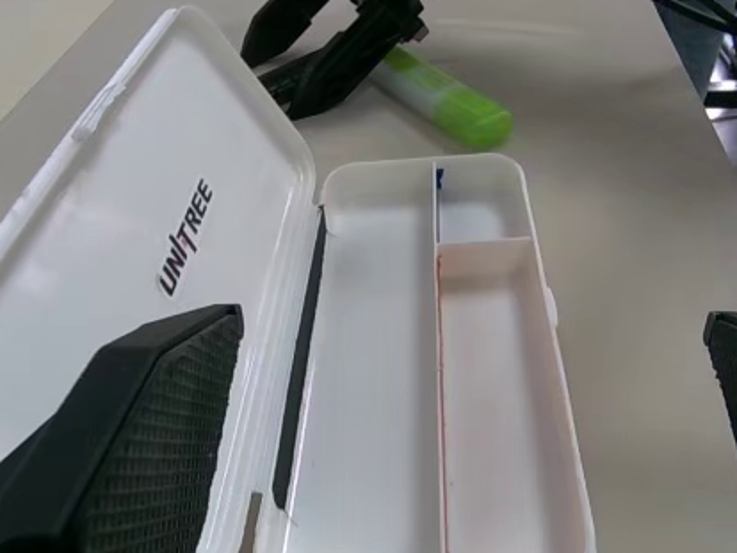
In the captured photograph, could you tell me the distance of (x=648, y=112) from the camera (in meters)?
0.341

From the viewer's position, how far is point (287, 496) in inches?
7.96

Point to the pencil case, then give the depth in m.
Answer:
[129, 288], 0.186 m

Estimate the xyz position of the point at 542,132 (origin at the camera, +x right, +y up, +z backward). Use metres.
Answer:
(0.085, 0.071, -0.337)

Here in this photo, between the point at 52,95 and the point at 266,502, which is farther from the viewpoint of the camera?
the point at 52,95

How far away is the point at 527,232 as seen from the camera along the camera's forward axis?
0.263 m

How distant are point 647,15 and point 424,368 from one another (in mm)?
311

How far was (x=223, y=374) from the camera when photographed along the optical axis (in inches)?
3.91

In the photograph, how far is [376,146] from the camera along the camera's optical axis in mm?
342

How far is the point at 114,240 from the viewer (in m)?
0.188

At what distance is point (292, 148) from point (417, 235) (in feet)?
0.217

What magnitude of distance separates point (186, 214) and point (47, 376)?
3.13 inches

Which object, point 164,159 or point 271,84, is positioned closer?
point 164,159

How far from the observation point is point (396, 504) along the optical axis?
19.8 cm

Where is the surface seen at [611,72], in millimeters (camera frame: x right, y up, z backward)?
(133, 113, -375)

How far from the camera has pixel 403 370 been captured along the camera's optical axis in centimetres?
23.4

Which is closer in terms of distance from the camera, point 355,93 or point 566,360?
point 566,360

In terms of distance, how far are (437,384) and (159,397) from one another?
0.148 meters
